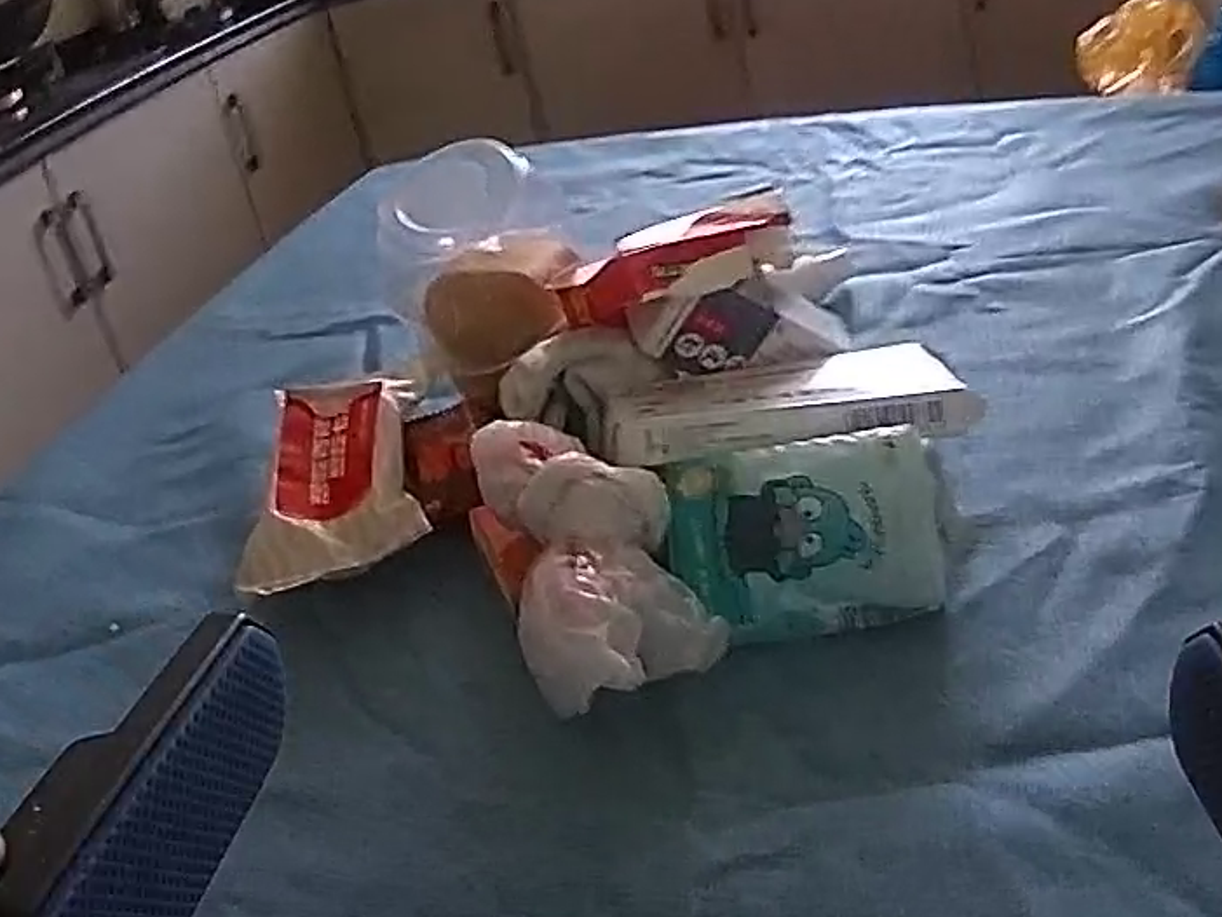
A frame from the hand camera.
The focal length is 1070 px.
If you slide a card upward over the picture from the bottom, which of the red-and-white wrapper or the brown bun disappears later?
The brown bun.
Which way, left or right in the camera's view, would the red-and-white wrapper move if kicked on the side turned away from the green tissue pack?
Right.
To push the green tissue pack toward the red-and-white wrapper, which side of the green tissue pack does my hand go on, left or right, from the camera's view?
Right.
Of two statements, 'the white box @ (801,400) is left of the centre' and 'the white box @ (801,400) is right of the centre', which is true, the first or the second?
The second.
